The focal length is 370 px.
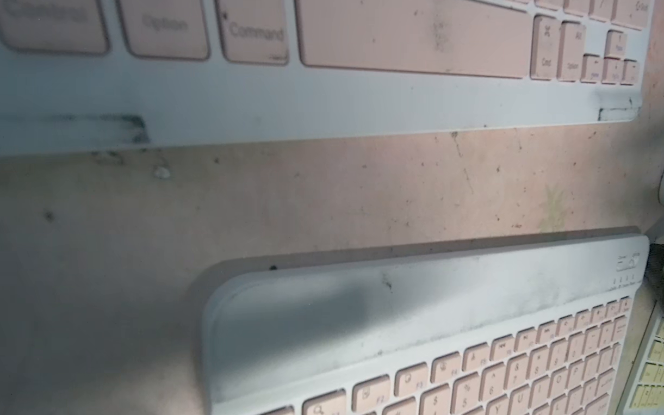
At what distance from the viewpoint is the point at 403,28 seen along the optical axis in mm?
99

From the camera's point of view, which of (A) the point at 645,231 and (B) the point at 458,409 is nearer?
(B) the point at 458,409

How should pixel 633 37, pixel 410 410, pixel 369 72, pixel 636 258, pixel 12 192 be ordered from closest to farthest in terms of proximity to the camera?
pixel 12 192, pixel 369 72, pixel 410 410, pixel 633 37, pixel 636 258

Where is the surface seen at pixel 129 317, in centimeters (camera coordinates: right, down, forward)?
(-4.2, 2.2, 8.3)

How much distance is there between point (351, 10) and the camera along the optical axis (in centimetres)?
9.2

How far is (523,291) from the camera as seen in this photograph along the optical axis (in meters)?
0.14

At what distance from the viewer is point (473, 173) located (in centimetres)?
12.2

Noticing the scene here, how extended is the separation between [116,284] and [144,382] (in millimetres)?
22

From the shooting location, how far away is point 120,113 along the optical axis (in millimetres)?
77

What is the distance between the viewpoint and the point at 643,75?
0.17 meters

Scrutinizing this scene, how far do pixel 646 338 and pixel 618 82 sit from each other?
0.618ft

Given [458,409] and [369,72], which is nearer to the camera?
[369,72]

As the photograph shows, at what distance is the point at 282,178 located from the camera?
9.3cm

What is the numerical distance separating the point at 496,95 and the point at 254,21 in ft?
0.26

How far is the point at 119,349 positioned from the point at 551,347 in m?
0.17

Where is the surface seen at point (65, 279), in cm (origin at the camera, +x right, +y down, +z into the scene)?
(-5.0, 1.3, 7.8)

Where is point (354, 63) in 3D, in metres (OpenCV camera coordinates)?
(0.006, -0.032, 0.094)

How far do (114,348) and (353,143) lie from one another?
0.229ft

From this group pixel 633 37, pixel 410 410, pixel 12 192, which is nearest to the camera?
pixel 12 192

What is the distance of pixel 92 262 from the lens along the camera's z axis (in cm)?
7.9

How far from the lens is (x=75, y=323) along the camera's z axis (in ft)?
0.26

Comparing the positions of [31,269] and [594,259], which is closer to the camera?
[31,269]
